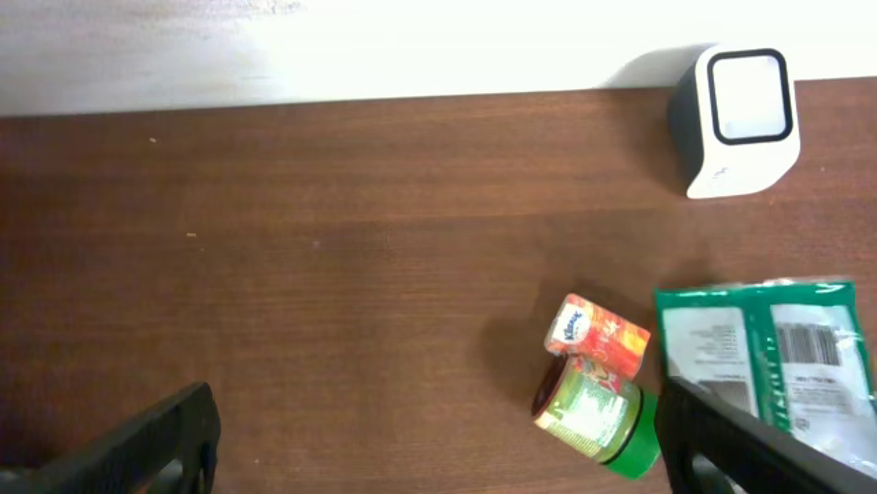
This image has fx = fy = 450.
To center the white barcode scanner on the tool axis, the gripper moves 10.5 in right and 0.1 in up.
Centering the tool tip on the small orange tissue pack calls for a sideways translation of 4.9 in right.
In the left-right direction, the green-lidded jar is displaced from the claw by 4.5 in right.
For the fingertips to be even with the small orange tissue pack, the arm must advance 8.2 in.
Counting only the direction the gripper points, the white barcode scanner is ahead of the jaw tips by 13.4 in.
